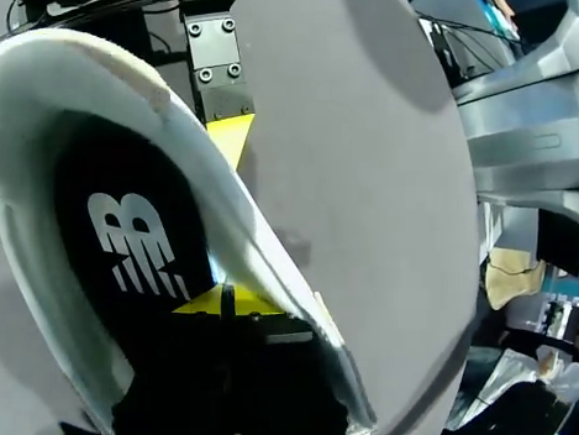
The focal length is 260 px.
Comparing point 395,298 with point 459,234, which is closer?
point 395,298

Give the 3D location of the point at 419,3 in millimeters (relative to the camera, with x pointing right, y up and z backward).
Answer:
(591, 823, -696)

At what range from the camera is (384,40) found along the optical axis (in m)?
0.205

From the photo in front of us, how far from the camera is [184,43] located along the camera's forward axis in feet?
0.435

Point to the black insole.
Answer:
(120, 206)

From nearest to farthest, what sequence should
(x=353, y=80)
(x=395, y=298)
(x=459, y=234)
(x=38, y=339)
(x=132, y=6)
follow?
1. (x=132, y=6)
2. (x=38, y=339)
3. (x=353, y=80)
4. (x=395, y=298)
5. (x=459, y=234)

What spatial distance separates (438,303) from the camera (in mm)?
257

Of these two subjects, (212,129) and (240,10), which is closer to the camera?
(212,129)

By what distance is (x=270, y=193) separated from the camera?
163 millimetres

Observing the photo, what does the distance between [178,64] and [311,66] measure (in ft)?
0.317

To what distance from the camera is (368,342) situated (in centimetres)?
21.2

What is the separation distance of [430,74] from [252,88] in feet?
0.726

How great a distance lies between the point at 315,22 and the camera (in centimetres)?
17.2

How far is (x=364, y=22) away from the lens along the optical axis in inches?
7.65

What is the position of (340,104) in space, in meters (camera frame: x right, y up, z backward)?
(0.041, 0.083, -0.183)

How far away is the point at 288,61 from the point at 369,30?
111mm

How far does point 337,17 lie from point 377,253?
20.6cm

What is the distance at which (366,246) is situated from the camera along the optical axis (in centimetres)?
19.9
